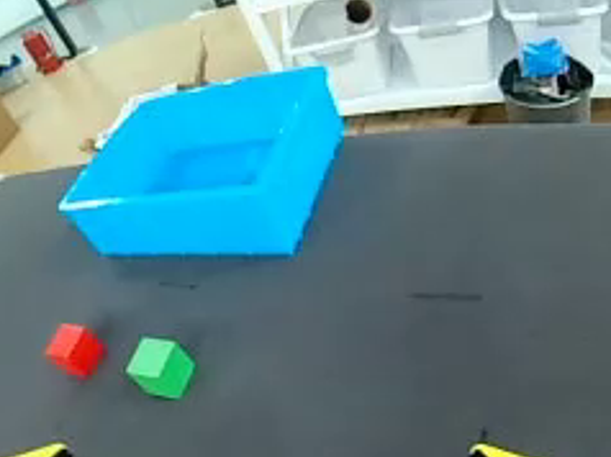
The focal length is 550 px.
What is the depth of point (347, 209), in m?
0.428
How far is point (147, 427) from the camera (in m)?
0.355
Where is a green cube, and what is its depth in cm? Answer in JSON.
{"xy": [165, 368], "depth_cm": 35.0}
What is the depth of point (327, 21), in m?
1.626
